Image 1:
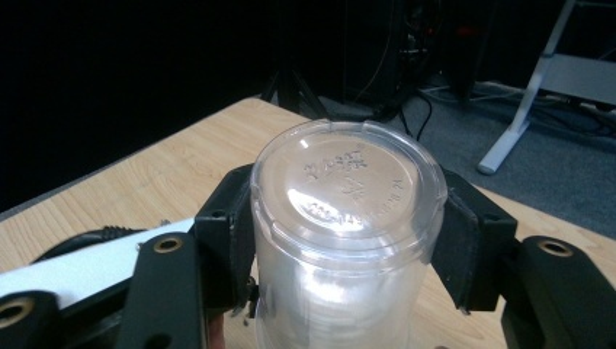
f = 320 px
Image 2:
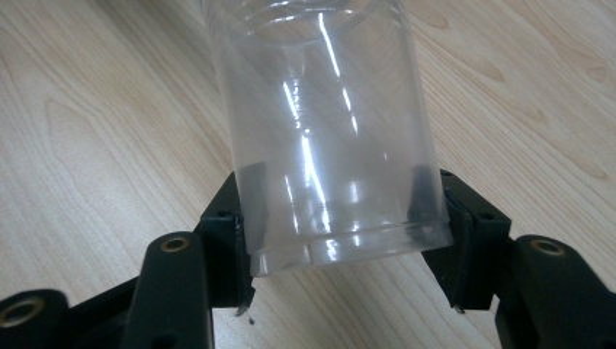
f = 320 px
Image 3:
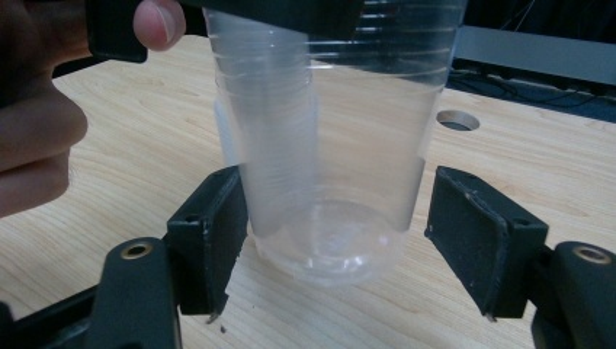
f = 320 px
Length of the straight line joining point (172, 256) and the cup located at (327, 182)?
4 centimetres
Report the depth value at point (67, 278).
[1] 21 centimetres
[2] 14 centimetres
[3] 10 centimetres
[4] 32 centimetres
[1] 21 centimetres
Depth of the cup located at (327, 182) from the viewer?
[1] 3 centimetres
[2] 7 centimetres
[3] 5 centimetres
[2] 7 centimetres
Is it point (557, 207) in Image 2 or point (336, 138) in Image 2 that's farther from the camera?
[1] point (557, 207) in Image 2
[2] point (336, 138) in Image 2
[1] point (557, 207) in Image 2
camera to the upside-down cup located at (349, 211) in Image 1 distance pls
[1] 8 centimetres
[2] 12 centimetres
[1] 8 centimetres
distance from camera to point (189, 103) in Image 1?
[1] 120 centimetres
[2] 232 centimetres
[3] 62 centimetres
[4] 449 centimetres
[1] 120 centimetres
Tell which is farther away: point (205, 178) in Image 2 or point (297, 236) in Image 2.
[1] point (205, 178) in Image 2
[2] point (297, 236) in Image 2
[1] point (205, 178) in Image 2
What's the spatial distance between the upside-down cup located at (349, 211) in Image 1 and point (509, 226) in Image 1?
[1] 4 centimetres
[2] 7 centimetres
[1] 4 centimetres
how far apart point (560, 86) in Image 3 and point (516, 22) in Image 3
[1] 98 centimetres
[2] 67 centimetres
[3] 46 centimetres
[3] 46 centimetres
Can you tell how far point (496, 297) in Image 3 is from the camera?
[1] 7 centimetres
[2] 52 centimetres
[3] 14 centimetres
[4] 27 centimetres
[1] 7 centimetres
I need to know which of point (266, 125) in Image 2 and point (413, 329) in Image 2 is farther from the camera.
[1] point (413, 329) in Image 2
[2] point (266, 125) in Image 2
[1] point (413, 329) in Image 2
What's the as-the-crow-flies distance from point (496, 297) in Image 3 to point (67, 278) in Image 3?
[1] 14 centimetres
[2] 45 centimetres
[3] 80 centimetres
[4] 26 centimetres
[4] 26 centimetres
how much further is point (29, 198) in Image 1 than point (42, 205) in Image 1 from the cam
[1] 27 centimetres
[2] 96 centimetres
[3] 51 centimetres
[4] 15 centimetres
[3] 51 centimetres
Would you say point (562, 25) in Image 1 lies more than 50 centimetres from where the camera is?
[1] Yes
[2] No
[1] Yes
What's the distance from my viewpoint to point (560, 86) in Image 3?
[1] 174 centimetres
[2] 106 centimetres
[1] 174 centimetres
